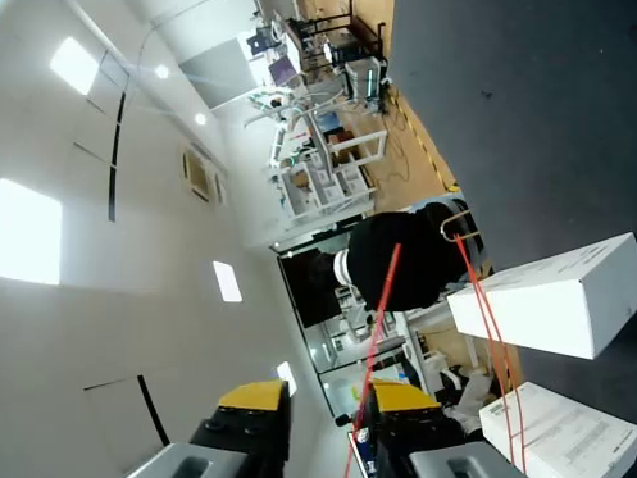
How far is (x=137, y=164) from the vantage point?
2.37m

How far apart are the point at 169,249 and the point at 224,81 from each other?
4235 millimetres

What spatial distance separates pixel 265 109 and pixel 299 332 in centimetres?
487.8

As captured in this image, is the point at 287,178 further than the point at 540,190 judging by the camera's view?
Yes

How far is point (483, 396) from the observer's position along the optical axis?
1.52 meters

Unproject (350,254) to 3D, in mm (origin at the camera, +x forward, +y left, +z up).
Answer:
(1175, -140, -66)

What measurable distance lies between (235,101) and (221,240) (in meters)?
3.55

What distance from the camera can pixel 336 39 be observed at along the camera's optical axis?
2.10m

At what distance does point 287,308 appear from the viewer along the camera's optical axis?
6001mm

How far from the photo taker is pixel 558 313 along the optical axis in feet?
0.45

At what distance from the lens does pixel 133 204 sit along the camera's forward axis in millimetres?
2165

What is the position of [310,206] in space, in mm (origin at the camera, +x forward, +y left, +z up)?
(4809, 138, 573)

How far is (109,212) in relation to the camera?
5.819ft

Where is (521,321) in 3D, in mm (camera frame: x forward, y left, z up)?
(190, -187, -71)

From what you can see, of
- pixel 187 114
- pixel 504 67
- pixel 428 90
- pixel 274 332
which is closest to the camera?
pixel 504 67

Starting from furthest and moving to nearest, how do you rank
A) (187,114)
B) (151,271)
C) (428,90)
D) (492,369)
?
(187,114)
(151,271)
(492,369)
(428,90)

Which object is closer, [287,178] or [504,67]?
[504,67]

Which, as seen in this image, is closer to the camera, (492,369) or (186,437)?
(186,437)

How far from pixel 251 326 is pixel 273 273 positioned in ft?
7.21

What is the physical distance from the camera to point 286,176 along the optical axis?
15.961ft

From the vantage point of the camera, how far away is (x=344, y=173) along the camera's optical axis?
4.71m

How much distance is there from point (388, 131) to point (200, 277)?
2753 mm

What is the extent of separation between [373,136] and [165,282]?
262.8 centimetres
